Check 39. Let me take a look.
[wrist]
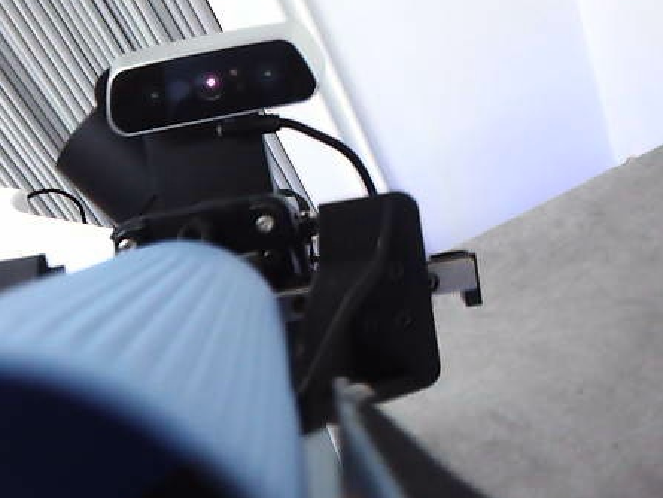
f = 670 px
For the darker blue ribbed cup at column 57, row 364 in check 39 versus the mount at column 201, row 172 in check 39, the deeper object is the mount.
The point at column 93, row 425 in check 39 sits 11.3 cm from the camera.
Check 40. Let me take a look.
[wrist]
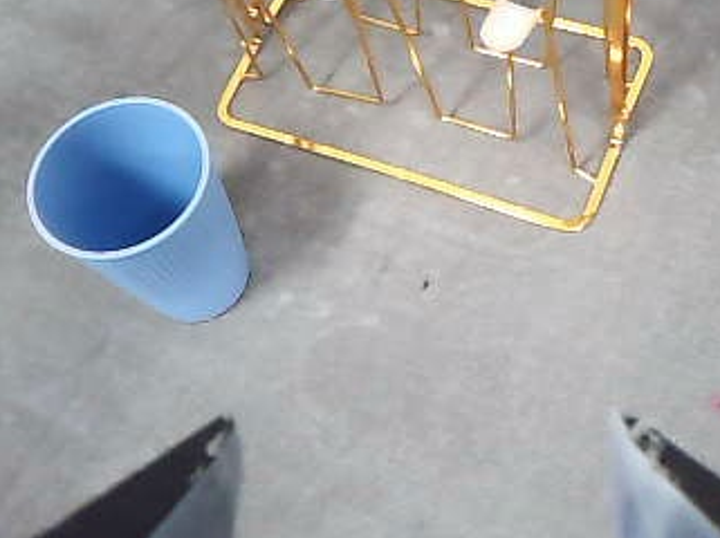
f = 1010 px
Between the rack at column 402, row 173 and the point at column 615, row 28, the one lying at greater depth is the rack at column 402, row 173.
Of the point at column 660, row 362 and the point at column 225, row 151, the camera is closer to the point at column 660, row 362.
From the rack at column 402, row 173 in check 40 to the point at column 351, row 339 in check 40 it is 9.9 cm.
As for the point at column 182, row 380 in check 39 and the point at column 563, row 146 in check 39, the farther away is the point at column 563, row 146 in check 39.
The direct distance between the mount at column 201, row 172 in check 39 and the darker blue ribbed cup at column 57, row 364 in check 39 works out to 16.1 cm.
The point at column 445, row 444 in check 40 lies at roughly 49.0 cm from the camera.
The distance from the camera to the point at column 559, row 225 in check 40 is 52.5 cm.
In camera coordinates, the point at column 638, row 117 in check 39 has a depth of 137.0 cm.
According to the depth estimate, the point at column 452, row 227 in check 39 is 164.9 cm from the camera.
